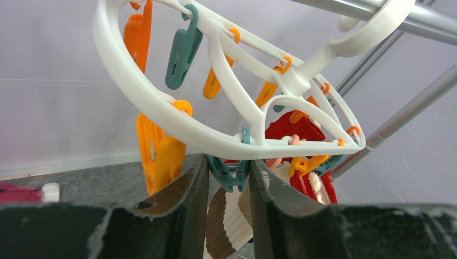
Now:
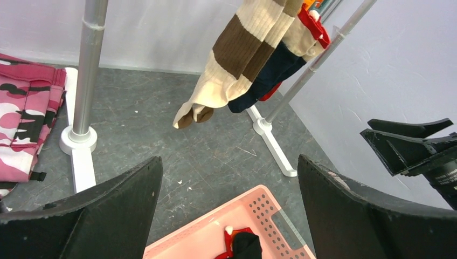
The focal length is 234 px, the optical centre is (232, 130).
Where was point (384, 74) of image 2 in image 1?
[443, 157]
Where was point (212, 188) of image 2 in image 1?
out of view
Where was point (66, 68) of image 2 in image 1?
[44, 187]
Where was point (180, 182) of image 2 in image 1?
out of view
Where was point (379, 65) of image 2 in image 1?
[434, 144]
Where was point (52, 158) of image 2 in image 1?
out of view
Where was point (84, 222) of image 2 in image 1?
on the gripper
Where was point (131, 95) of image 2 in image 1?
[118, 201]
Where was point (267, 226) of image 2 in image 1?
out of view
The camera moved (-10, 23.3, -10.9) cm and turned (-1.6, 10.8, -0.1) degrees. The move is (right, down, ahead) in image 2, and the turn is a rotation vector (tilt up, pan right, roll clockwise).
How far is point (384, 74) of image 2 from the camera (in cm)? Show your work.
Match in image 1: (443, 157)
Lens distortion: small
Corrected for the turn = (443, 157) rotated by (1.6, -10.8, 0.1) degrees = (374, 148)
Shift in y = 148 - 74 = 74 px
Pixels from centre = 148 - 130 = 18 px
Depth = (focal length · move down - pixels from centre · move ahead) / shift = (234 · 23.3 - 18 · (-10.9)) / 74 = (5452.2 - (-196.2)) / 74 = 5648.4 / 74 = 76.3 cm
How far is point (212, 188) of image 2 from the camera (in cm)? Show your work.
Match in image 1: out of view, so can't triangulate
Depth by eye ≈ 53.0 cm
